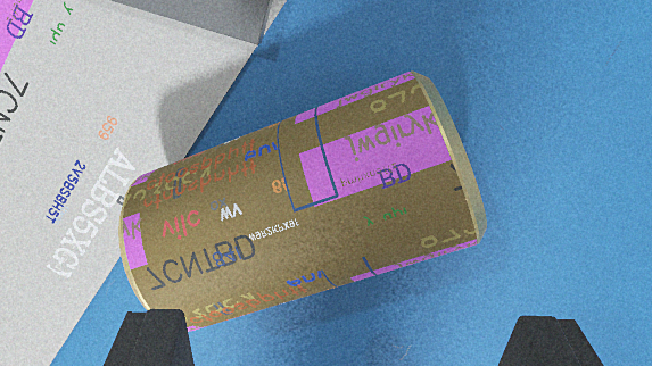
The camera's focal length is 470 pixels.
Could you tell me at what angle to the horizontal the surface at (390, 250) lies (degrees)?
23

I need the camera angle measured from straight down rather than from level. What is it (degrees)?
22

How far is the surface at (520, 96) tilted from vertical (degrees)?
90

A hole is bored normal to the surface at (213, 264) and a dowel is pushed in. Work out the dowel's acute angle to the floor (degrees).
85

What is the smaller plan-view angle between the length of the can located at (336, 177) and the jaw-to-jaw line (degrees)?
23

